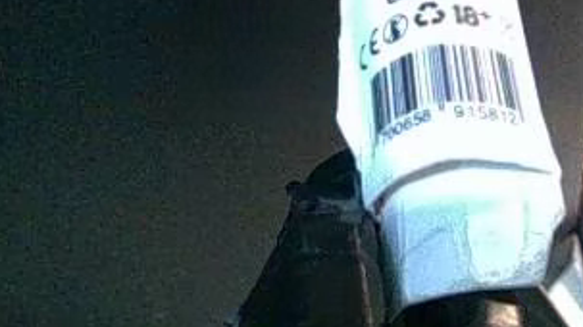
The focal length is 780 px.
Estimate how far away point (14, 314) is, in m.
0.357
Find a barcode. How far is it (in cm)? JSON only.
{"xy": [439, 74], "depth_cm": 8.2}
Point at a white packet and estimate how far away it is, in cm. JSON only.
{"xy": [443, 125], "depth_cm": 7.8}
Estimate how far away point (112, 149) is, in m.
0.366
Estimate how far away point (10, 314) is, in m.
0.355
